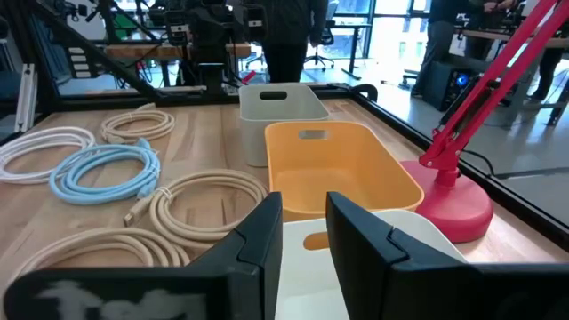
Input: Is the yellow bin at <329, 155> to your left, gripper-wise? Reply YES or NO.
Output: NO
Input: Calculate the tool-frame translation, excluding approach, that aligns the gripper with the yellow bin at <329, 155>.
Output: Right by 0.058 meters, down by 0.090 meters
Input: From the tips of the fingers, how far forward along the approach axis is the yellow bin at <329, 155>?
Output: Approx. 0.318 meters
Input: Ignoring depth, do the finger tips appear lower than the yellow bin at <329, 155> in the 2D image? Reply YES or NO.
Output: YES
